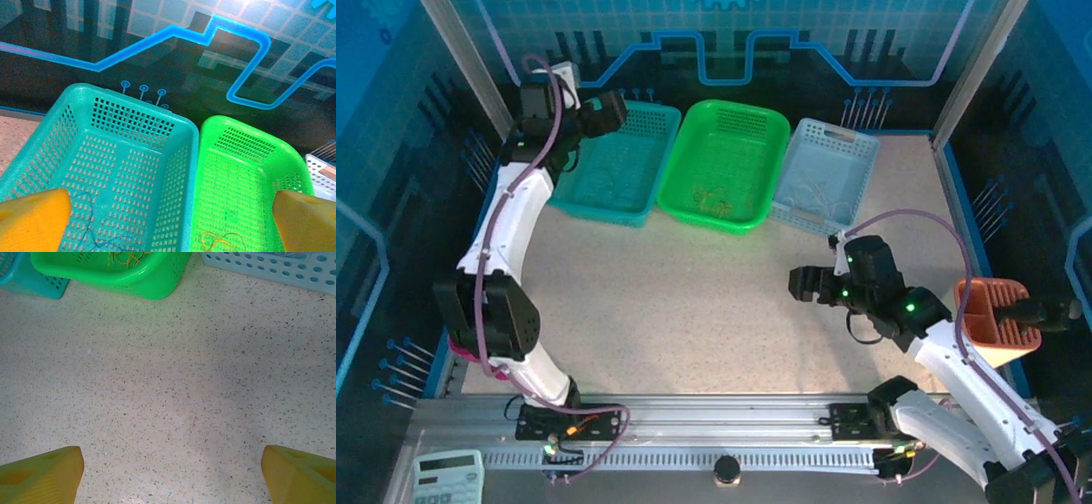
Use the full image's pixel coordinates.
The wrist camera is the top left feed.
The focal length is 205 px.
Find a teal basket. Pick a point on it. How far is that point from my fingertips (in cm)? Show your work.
Where the fingertips would meet: at (170, 201), depth ~ 9.3 cm
Teal basket: at (131, 105), depth ~ 40.0 cm
Ahead = object depth - fingertip depth = 40.0 - 9.3 = 30.7 cm
Right of the fingertips ~ -7.2 cm
Down from the fingertips ~ -7.4 cm
Straight-line distance = sqrt(ahead**2 + right**2 + down**2) = sqrt(30.7**2 + (-7.2)**2 + (-7.4)**2) = 32.4 cm
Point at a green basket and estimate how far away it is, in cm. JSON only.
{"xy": [246, 142], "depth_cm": 49.5}
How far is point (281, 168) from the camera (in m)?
0.497
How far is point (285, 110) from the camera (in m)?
0.467
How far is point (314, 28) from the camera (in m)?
0.314
